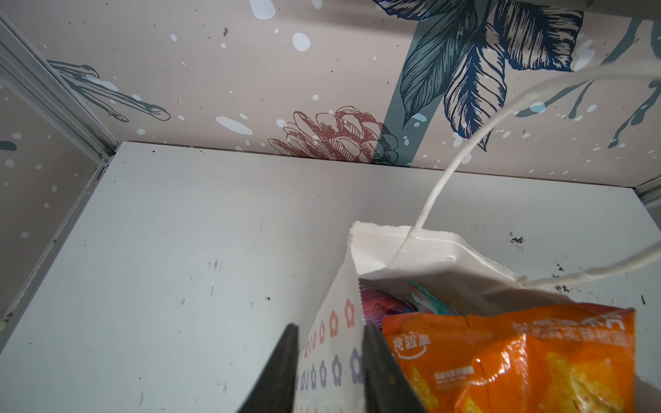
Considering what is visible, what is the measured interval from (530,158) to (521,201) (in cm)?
9.0

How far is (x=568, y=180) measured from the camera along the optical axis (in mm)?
545

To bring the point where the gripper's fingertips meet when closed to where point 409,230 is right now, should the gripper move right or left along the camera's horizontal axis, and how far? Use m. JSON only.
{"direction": "right", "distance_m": 0.054}

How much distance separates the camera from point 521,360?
11.7 cm

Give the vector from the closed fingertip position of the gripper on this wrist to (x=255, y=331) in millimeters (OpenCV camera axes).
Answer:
(-104, 123, 238)

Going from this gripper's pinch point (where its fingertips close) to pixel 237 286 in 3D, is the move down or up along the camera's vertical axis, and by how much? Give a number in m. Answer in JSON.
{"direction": "down", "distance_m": 0.072}

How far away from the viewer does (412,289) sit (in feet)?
0.660

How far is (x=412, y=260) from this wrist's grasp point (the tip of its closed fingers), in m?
0.104

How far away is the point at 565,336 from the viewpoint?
0.386 feet

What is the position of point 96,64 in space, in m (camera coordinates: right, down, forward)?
(-0.352, -0.193, 0.351)

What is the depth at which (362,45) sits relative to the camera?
0.326m

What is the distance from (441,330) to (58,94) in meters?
0.608

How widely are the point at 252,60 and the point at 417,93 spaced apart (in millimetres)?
264

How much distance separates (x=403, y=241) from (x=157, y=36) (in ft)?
1.330

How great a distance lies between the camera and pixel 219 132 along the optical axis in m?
0.458

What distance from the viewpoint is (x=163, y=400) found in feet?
0.946

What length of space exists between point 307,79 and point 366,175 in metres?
0.203

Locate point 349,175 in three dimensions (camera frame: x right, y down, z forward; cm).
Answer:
(4.2, -5.0, 47.3)

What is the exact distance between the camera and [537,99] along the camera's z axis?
38.5cm

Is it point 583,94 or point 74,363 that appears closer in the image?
point 74,363

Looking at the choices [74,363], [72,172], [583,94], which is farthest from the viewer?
[72,172]

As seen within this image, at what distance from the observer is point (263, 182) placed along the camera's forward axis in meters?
0.447

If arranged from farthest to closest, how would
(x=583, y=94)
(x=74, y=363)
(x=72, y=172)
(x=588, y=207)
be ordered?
(x=588, y=207) → (x=72, y=172) → (x=583, y=94) → (x=74, y=363)

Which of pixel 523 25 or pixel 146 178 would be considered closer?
pixel 523 25

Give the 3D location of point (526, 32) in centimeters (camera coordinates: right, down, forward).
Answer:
(26.3, -20.9, 30.8)

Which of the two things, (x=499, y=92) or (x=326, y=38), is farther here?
(x=499, y=92)

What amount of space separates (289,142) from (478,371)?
1.419ft
